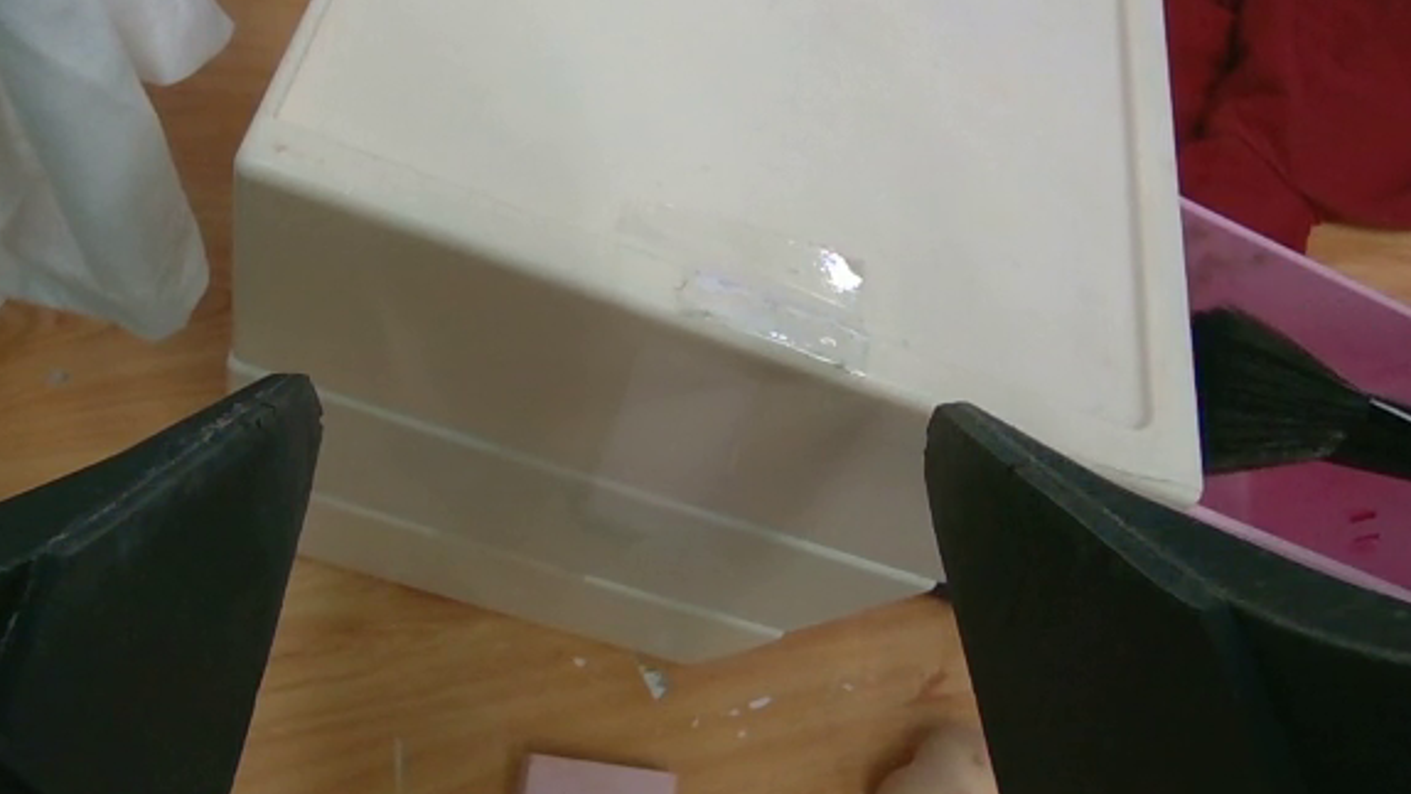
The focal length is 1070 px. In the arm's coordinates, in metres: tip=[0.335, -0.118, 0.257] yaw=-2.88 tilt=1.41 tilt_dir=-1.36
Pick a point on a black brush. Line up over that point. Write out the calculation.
Black brush: pixel (1281, 411)
Spot straight below the gripper: (393, 686)
Gap right in the picture ~ 0.144 m
Gap up in the picture ~ 0.028 m
Picture right, in the arm's axes = (cos(yaw), sin(yaw)) = (cos(-2.88), sin(-2.88)) = (-0.966, -0.259)
Picture up, in the arm's axes = (-sin(yaw), cos(yaw)) = (0.259, -0.966)
Move = gap right * picture right + gap up * picture up = 0.144 * (-0.966, -0.259) + 0.028 * (0.259, -0.966) = (-0.132, -0.064) m
Target = tip + move = (0.335, -0.118) + (-0.132, -0.064) = (0.203, -0.182) m
Distance to move = sqrt((-0.132)**2 + (-0.064)**2) = 0.147 m
Lined up to begin with (within 0.02 m)? 0.147 >= 0.02, so no
